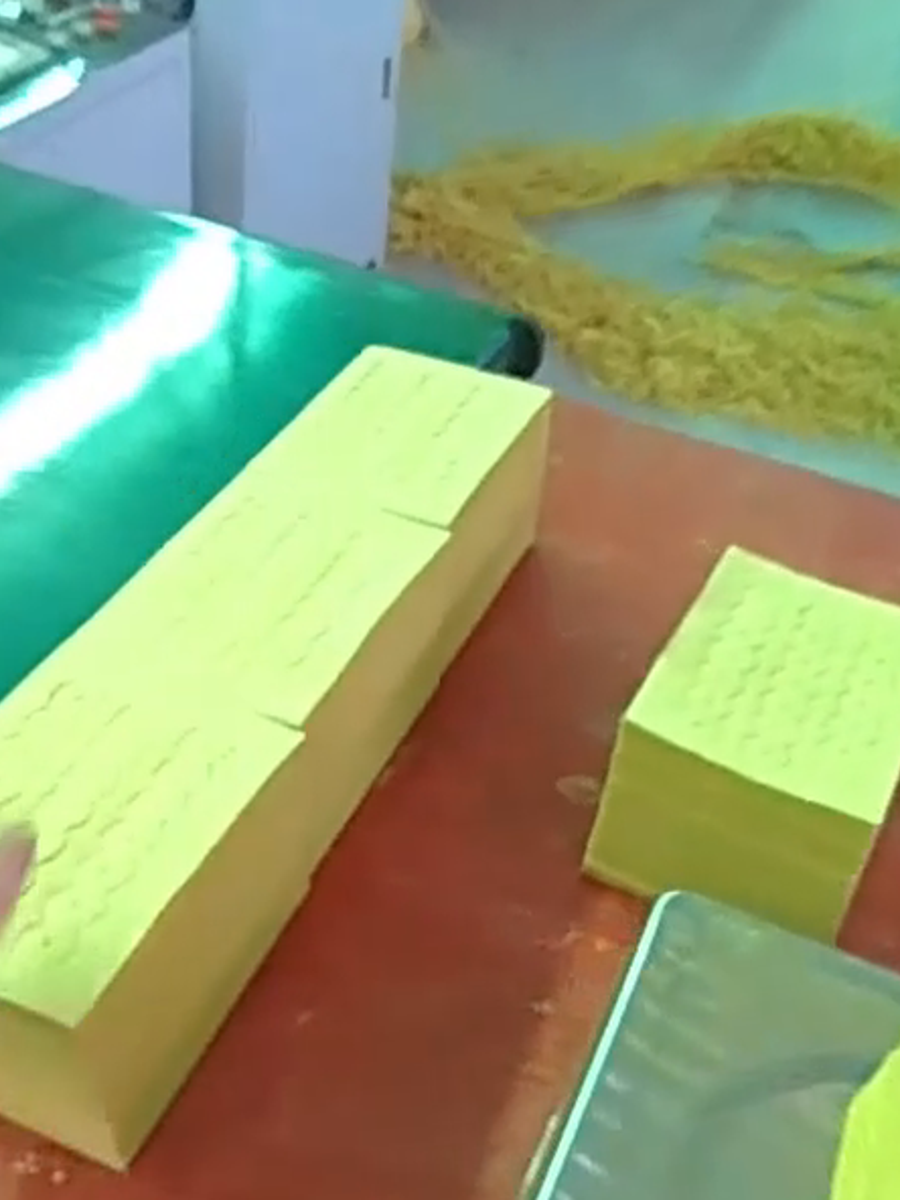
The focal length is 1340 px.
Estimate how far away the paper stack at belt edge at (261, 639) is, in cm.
66.8
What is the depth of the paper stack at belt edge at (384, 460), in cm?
77.2
